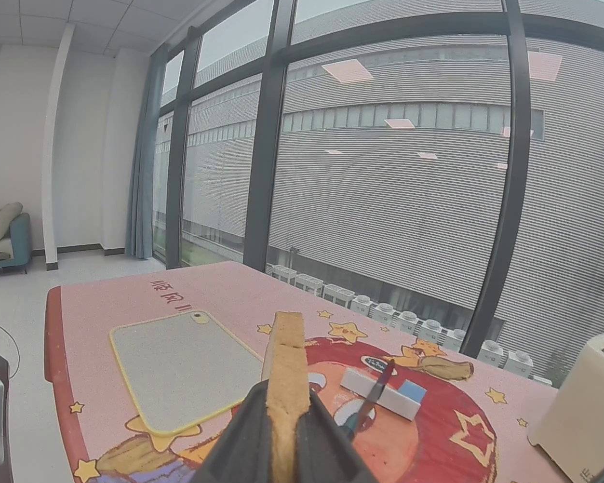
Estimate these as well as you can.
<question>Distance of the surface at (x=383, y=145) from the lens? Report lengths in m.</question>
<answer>Close to 1.30 m.</answer>
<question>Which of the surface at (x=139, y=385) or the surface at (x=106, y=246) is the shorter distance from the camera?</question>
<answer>The surface at (x=139, y=385), it seems.</answer>
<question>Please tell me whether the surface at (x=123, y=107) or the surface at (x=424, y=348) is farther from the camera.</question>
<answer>The surface at (x=123, y=107).</answer>
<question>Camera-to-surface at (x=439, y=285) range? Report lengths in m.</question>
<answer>1.15 m from the camera.</answer>
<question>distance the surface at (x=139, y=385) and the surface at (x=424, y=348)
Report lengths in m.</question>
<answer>About 0.52 m.</answer>
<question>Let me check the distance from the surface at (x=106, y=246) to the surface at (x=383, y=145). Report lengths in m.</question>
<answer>roughly 3.54 m</answer>
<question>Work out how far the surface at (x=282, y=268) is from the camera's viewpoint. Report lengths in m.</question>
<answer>About 1.81 m.</answer>
